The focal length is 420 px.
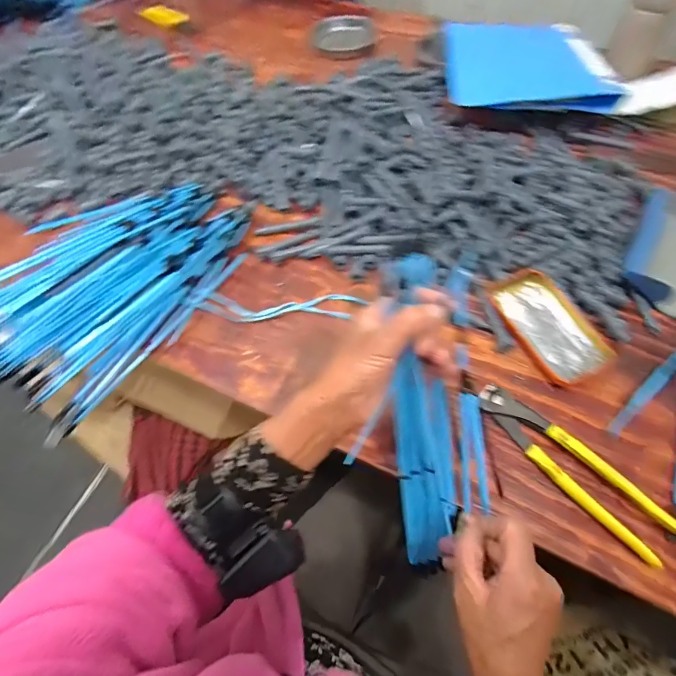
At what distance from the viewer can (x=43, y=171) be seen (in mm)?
674

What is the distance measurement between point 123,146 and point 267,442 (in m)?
0.589

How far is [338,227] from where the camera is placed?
1.941ft

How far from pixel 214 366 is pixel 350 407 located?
0.238m

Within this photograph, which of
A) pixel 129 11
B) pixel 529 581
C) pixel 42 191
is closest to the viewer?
pixel 529 581

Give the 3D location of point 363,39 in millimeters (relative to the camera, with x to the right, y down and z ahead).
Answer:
(55, -636, 901)

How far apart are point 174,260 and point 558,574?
937 millimetres

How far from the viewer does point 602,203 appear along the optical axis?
1.872 ft

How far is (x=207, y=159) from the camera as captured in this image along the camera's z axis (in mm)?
666

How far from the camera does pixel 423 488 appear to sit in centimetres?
39.8

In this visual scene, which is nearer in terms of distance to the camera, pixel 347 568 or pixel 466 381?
pixel 466 381

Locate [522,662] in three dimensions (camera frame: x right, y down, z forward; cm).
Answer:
(13.2, 23.2, 30.1)

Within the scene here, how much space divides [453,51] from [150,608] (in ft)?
2.996

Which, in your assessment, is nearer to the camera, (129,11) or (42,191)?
(42,191)

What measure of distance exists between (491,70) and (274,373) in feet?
2.076

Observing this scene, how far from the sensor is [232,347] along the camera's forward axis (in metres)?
0.517

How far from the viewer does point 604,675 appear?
0.654 metres

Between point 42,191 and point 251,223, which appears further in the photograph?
point 42,191

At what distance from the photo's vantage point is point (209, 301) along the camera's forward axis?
0.542 m

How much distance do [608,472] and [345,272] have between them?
0.361m

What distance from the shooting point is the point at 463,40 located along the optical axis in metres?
0.777

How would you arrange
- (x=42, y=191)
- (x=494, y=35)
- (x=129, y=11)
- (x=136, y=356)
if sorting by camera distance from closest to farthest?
1. (x=136, y=356)
2. (x=42, y=191)
3. (x=494, y=35)
4. (x=129, y=11)

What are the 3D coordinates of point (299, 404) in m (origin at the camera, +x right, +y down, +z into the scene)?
(-0.030, 0.053, 0.334)
